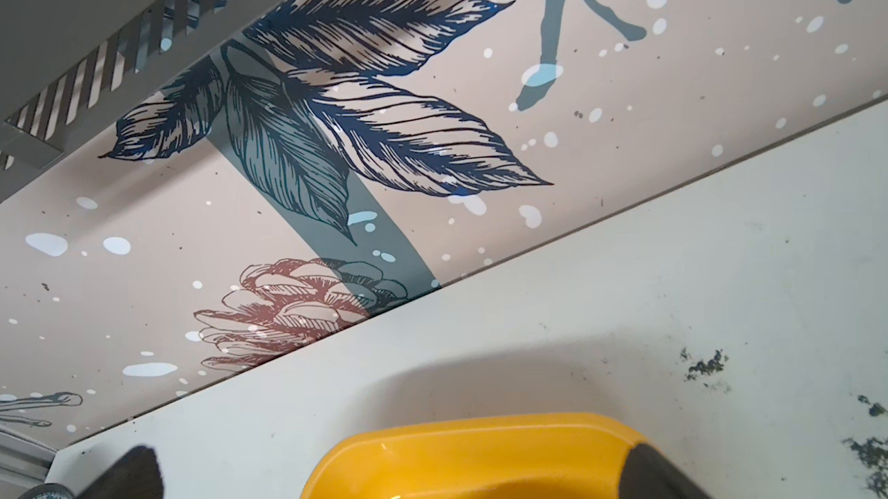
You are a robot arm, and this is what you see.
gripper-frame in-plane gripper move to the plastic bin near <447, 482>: right 4 cm, then down 24 cm
